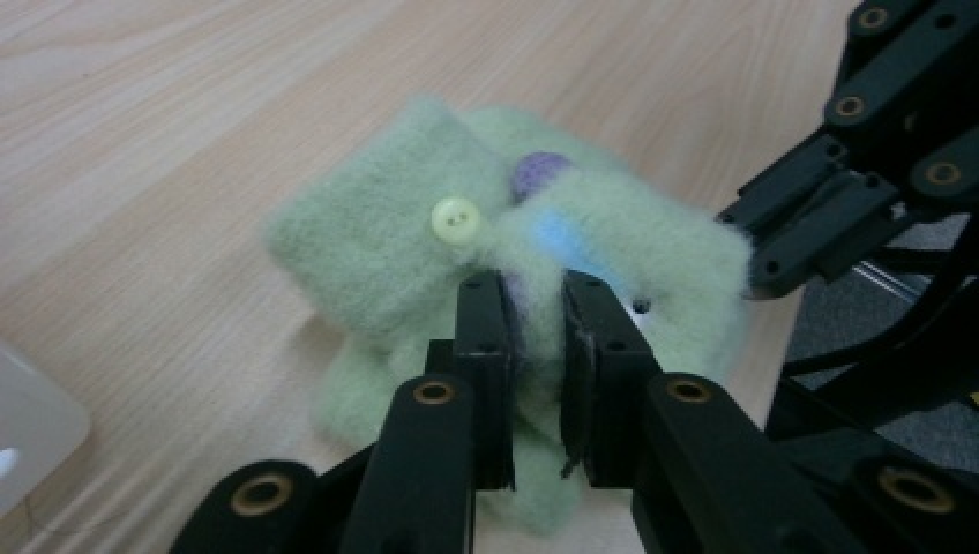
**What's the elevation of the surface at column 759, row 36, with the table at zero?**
0.0 centimetres

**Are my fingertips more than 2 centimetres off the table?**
yes

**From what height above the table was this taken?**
13.5 centimetres

